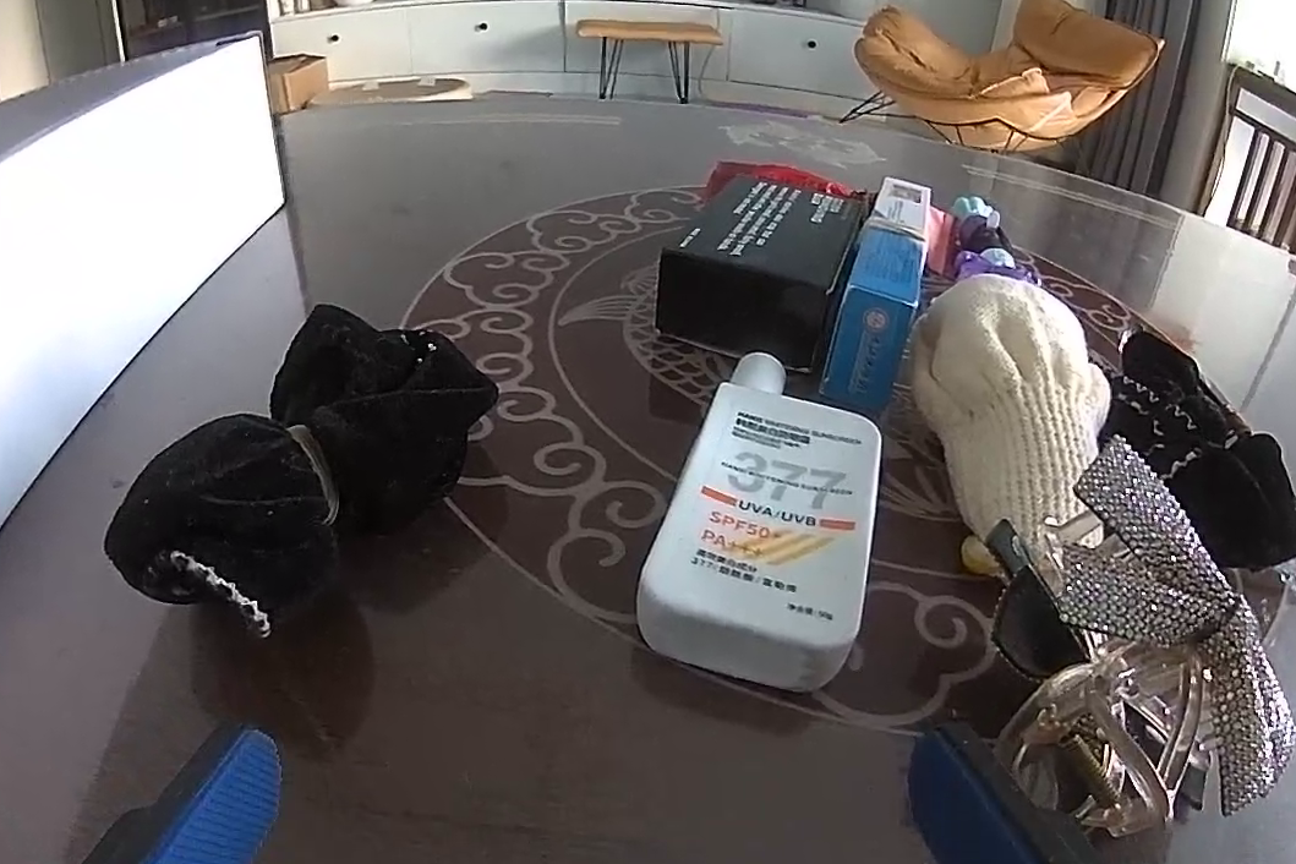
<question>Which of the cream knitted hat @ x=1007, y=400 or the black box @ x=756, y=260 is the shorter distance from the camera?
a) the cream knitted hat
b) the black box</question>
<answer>a)</answer>
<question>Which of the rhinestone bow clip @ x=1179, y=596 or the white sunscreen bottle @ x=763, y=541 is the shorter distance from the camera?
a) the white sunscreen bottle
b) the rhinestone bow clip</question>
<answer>b)</answer>
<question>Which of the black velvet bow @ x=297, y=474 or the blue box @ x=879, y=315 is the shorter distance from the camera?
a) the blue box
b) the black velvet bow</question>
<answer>b)</answer>
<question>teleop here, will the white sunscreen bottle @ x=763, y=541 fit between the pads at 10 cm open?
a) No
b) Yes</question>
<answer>b)</answer>
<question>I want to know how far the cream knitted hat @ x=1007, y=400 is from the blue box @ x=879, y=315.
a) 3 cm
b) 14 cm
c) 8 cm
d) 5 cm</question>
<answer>d)</answer>
